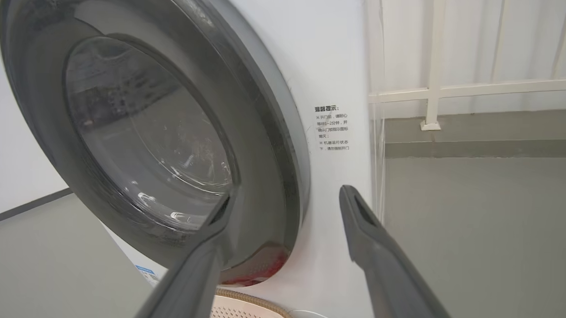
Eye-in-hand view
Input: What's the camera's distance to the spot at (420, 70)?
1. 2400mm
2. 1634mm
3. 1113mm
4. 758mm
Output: 3
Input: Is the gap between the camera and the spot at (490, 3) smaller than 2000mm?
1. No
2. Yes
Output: 2
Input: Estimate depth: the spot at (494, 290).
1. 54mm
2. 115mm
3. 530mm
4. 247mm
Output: 3
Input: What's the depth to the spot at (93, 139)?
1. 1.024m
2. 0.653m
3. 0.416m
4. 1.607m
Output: 3
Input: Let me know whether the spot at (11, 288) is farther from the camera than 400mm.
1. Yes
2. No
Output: 1
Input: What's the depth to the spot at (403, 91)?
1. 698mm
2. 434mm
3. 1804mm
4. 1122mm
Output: 4
